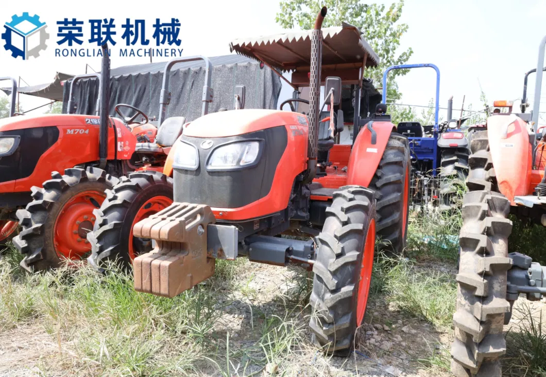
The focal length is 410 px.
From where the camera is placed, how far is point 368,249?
3.11m

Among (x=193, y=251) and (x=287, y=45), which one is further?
(x=287, y=45)

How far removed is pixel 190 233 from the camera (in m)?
2.31

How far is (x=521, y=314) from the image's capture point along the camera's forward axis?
3051mm

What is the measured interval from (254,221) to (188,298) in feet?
2.51

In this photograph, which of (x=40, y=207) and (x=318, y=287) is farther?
(x=40, y=207)

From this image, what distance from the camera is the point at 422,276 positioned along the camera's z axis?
3861mm

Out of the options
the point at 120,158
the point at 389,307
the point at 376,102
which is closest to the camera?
the point at 389,307

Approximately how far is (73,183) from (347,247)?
2.72 metres

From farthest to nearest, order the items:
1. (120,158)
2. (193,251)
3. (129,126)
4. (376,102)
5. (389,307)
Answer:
(376,102)
(129,126)
(120,158)
(389,307)
(193,251)

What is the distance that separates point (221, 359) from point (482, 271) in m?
1.58

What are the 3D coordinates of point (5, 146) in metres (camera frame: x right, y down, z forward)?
(-2.69, -0.42, 4.12)

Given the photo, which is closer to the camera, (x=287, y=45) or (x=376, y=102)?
(x=287, y=45)

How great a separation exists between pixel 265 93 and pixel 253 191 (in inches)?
332

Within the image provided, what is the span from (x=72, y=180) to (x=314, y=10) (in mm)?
11777

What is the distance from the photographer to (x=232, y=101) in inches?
447

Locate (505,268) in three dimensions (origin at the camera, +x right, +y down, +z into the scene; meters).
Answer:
(1.19, 0.41, 2.09)

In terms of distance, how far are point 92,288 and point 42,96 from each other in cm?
1709

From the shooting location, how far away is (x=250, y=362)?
2.48 m

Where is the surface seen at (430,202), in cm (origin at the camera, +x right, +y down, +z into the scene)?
(231, 21, 598)

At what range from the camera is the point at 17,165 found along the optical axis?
4.18m

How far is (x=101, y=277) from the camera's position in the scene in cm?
316

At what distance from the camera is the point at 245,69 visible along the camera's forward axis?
36.3 feet
